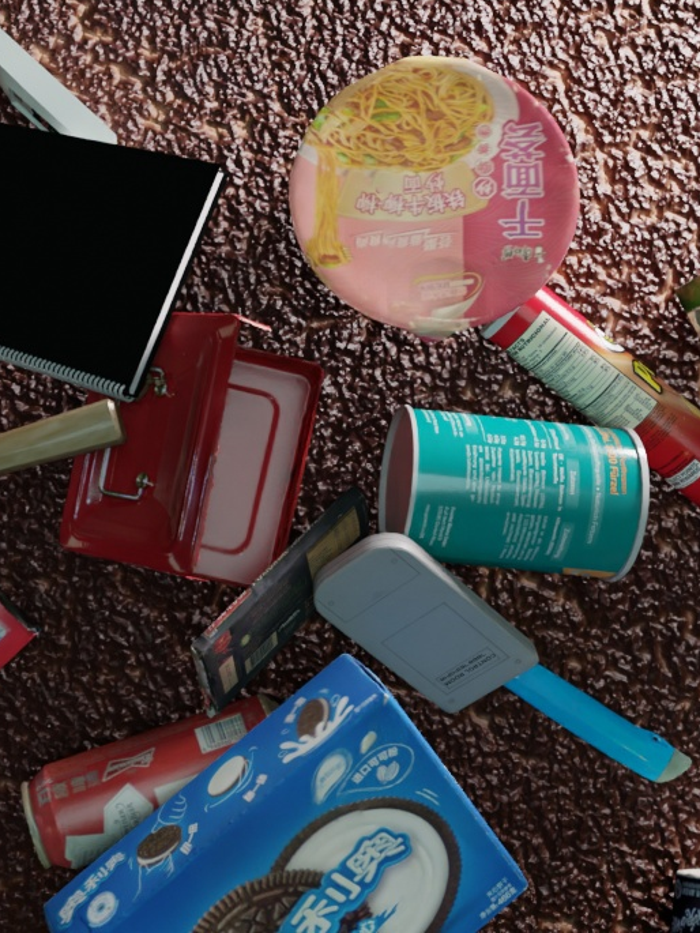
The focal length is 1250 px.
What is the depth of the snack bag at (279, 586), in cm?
77.8
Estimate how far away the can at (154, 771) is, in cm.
78.7
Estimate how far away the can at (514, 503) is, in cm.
79.6
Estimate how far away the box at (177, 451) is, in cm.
79.4
